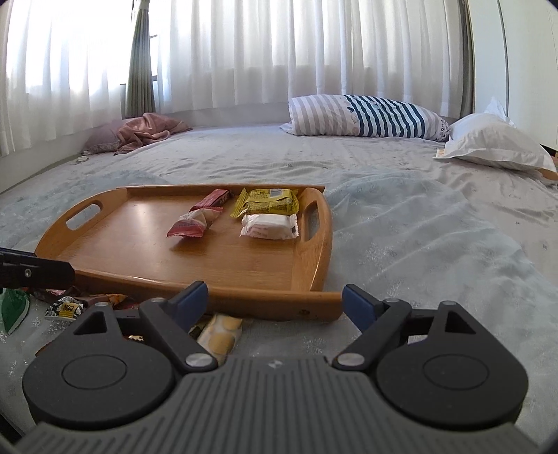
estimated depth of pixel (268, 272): 9 in
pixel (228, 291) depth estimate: 7 in
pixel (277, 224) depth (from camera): 11 in
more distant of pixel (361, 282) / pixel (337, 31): Pixel (337, 31)
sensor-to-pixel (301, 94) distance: 60 in
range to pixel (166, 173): 23 in
